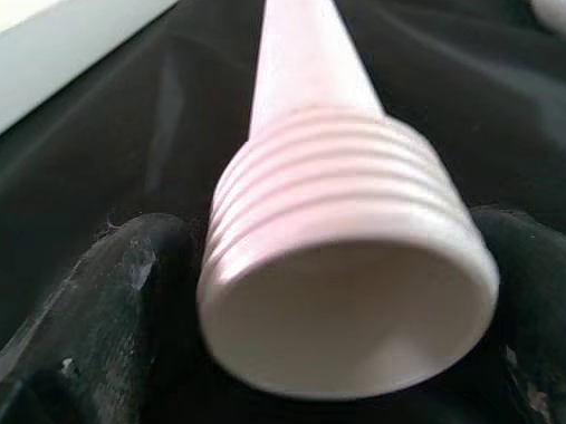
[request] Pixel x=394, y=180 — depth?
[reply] The camera is 6.6 cm from pixel x=394, y=180.
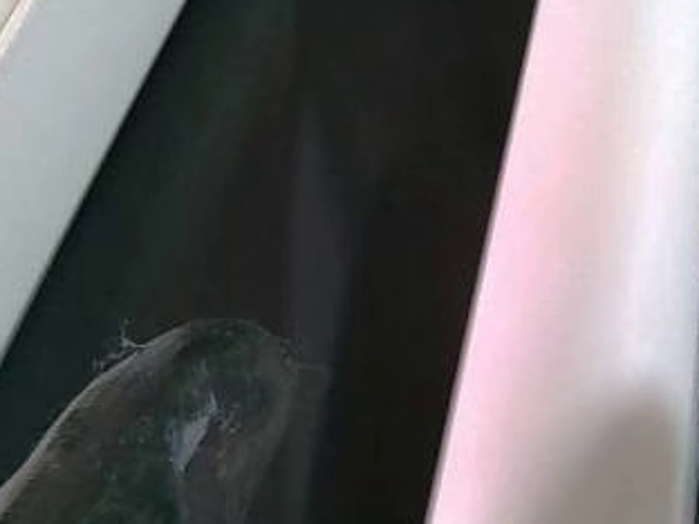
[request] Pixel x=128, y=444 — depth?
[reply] The camera is 7.0 cm from pixel x=128, y=444.
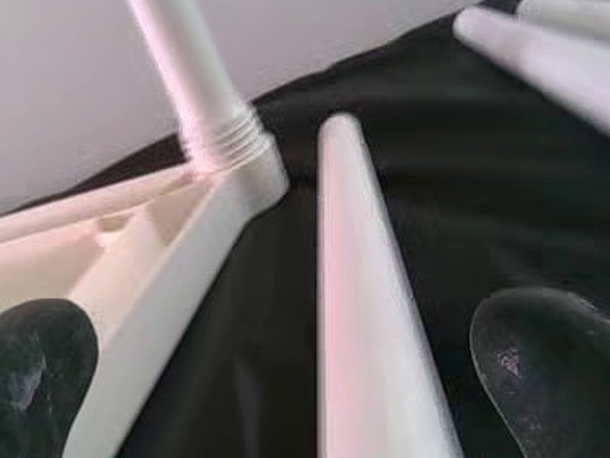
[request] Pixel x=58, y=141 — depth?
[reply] The camera is 57.4 cm from pixel x=58, y=141.
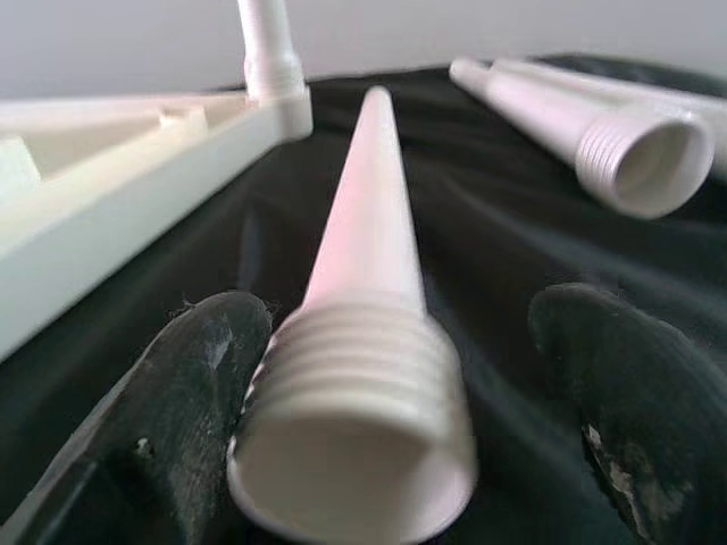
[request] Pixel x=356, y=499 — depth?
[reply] The camera is 8.1 cm from pixel x=356, y=499.
